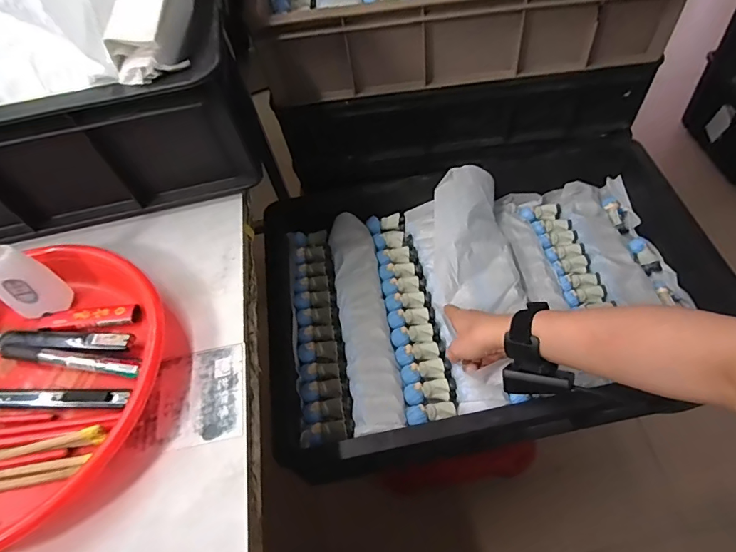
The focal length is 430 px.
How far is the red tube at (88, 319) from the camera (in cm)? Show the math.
Opposite edges: (39, 323), (141, 314)
Actual size ~ 8.8 cm
Apparent size = sqrt((141 - 39)**2 + (323 - 314)**2) = 102 px
Distance = focal length * actual size / apparent size = 430 * 8.8 / 102 = 37.1 cm
